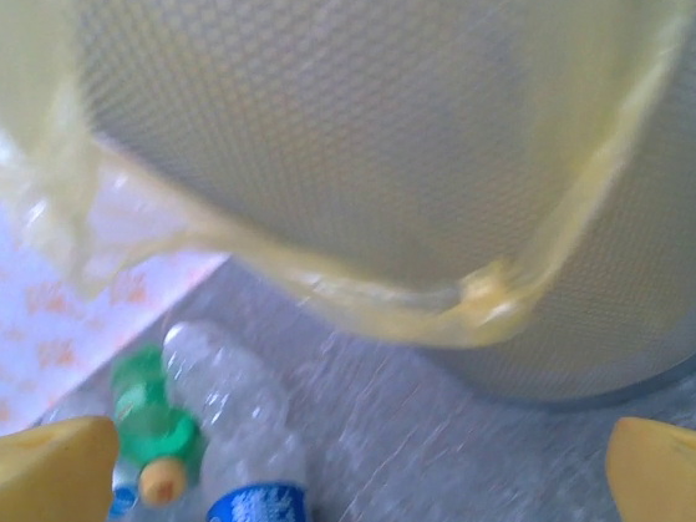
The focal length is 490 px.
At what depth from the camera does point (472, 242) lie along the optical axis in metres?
0.12

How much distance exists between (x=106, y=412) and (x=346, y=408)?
350 mm

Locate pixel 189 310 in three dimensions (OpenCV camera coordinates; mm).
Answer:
(-179, 57, 558)

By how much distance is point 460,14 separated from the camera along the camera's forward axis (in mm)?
81

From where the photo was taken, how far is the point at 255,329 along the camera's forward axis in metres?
0.46

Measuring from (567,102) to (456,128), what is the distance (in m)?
0.02

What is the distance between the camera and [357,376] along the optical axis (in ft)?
1.12

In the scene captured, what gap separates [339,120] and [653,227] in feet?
0.35

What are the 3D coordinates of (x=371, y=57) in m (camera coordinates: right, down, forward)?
(0.004, -0.036, 0.086)

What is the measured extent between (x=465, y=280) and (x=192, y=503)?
0.35m

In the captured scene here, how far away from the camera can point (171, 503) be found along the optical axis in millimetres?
393

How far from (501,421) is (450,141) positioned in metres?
0.20

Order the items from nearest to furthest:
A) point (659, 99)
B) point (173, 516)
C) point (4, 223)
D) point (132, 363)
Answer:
point (659, 99)
point (173, 516)
point (132, 363)
point (4, 223)

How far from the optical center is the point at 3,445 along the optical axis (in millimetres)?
78

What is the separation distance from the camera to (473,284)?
0.12 m

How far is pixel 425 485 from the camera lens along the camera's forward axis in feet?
0.88

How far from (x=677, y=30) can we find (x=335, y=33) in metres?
0.07

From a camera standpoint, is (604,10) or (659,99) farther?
(659,99)

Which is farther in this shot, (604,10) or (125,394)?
(125,394)

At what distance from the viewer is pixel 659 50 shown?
0.314 ft

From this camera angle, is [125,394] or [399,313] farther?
[125,394]

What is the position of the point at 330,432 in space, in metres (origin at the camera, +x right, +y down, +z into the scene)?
(-0.012, 0.116, 0.330)

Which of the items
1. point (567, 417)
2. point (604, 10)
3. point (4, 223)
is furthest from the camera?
point (4, 223)
